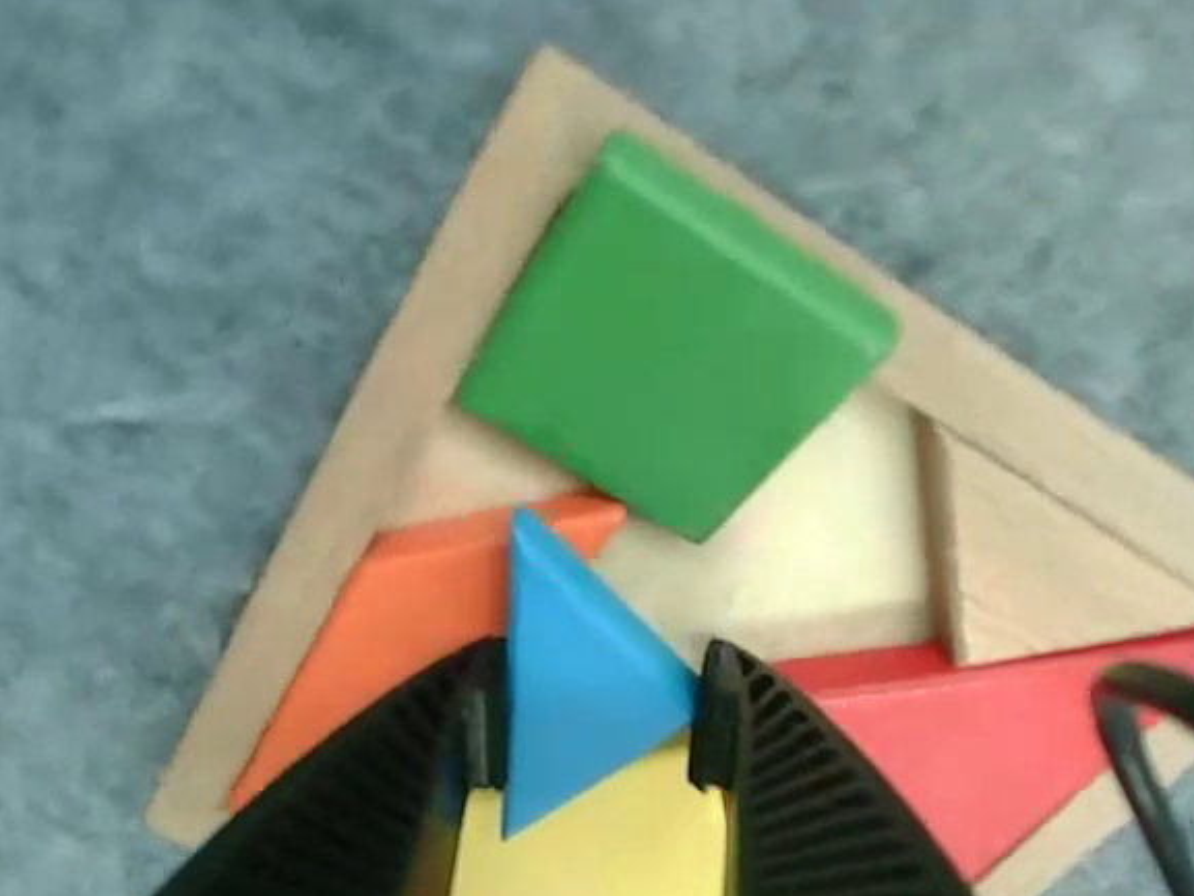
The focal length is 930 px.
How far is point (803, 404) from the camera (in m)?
0.097
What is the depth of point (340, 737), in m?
0.101
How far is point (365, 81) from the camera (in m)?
0.095
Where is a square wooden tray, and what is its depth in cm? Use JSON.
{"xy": [520, 143], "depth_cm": 9.2}
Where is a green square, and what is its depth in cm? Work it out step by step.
Pixel: (677, 340)
Edge pixels: (528, 260), (804, 436)
Apparent span = sqrt((804 - 528)**2 + (436 - 260)**2) = 327 px
Real span ~ 3.4 cm
Distance = focal length * real span / apparent span = 930 * 3.4 / 327 = 9.7 cm
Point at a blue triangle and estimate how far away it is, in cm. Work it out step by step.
Pixel: (565, 615)
Edge pixels: (507, 673), (693, 677)
Apparent span = sqrt((693 - 507)**2 + (677 - 673)**2) = 186 px
Real span ~ 2.4 cm
Distance = focal length * real span / apparent span = 930 * 2.4 / 186 = 12.0 cm
